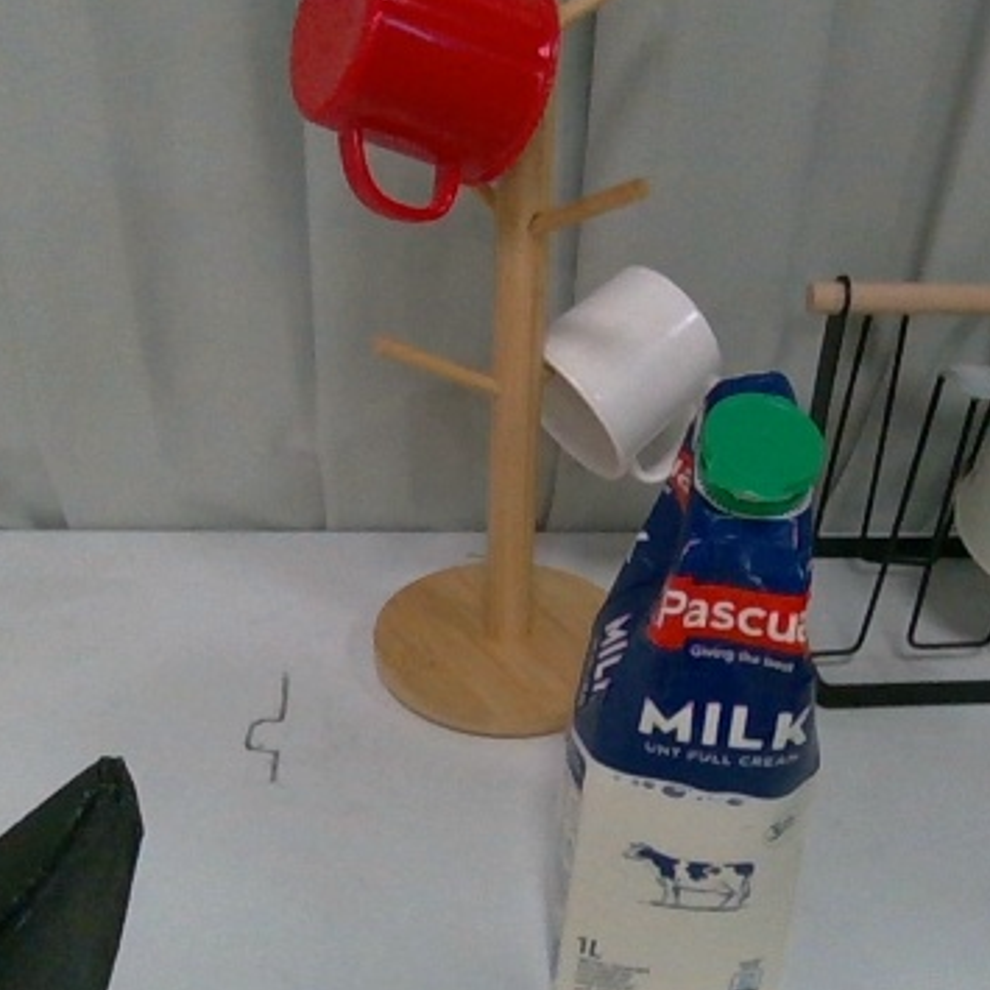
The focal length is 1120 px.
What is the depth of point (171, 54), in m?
0.462
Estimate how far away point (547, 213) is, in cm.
40.8
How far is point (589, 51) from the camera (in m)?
0.465
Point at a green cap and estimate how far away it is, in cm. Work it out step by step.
Position in the image: (759, 439)
Edges: (701, 454), (824, 454)
Span in the image = 824 − 701 = 123 px
Real span ≈ 3.0 cm
Distance = focal length × real span / span in the image = 1120 × 3.0 / 123 = 27.3 cm
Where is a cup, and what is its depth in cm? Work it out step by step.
Position in the image: (425, 48)
Edges: (294, 40), (538, 120)
Span in the image = √((538 − 294)² + (120 − 40)²) = 257 px
Real span ≈ 8.6 cm
Distance = focal length × real span / span in the image = 1120 × 8.6 / 257 = 37.5 cm
